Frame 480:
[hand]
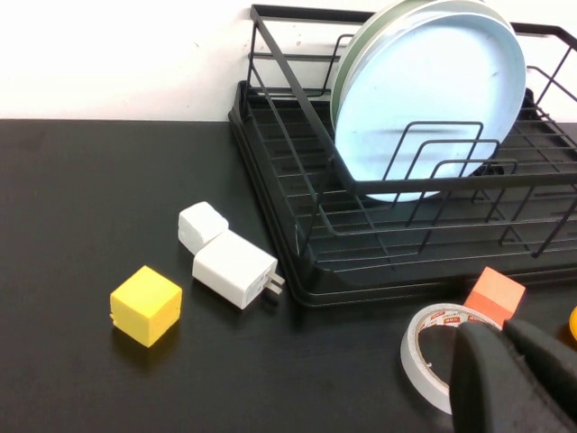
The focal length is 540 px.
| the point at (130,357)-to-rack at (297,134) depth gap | 9.9 inches |
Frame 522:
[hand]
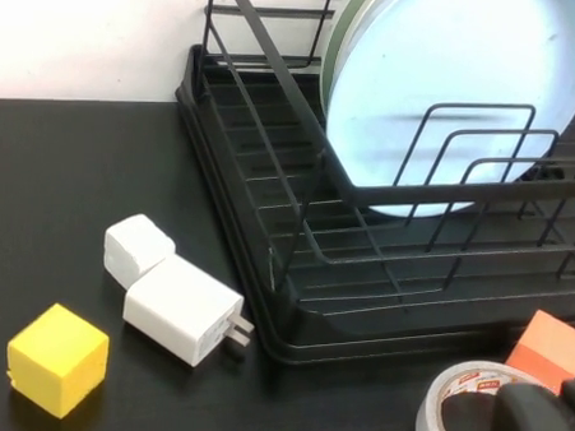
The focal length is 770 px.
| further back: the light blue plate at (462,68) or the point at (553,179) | the point at (553,179) |
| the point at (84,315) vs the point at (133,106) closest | the point at (84,315) |
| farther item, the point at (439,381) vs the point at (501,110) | the point at (501,110) |
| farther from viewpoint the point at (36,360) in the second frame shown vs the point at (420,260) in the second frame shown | the point at (420,260) in the second frame shown |
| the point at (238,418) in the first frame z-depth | 15.1 inches |
